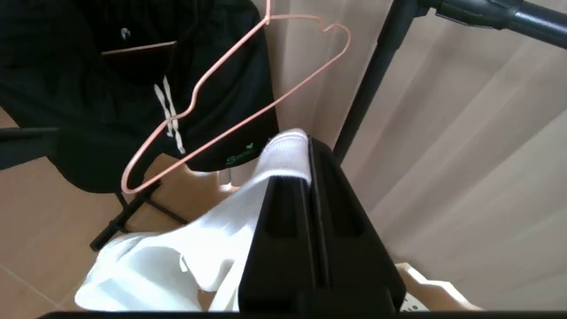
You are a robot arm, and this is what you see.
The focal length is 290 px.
distance camera to point (430, 258) ... 1.167 m.
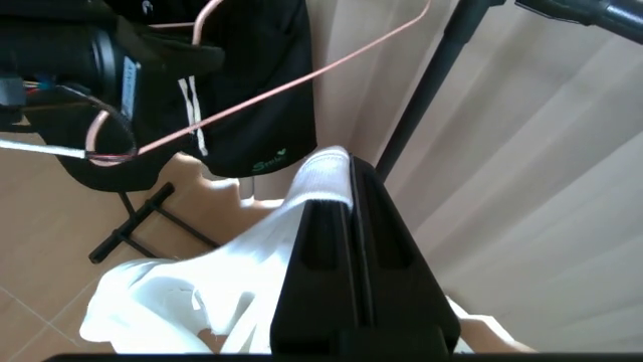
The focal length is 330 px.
distance camera to point (539, 246) ... 0.880 m.
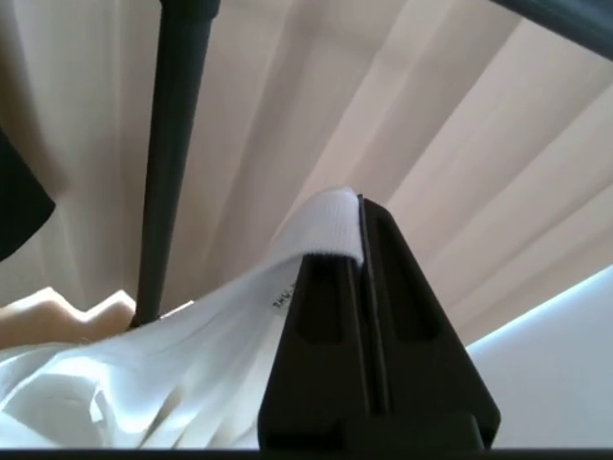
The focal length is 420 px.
distance camera to point (517, 424) ... 1.117 m.
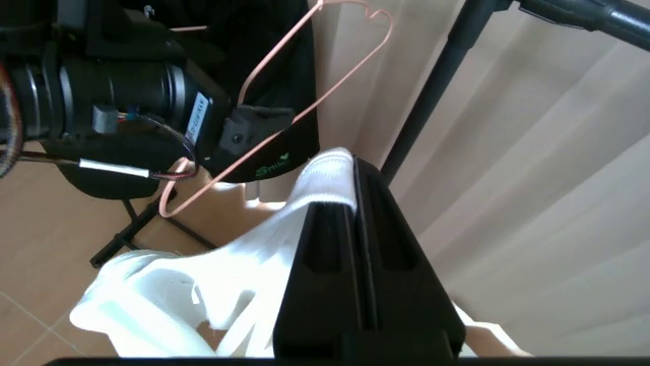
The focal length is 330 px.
distance camera to point (41, 322) ... 1.058 m.
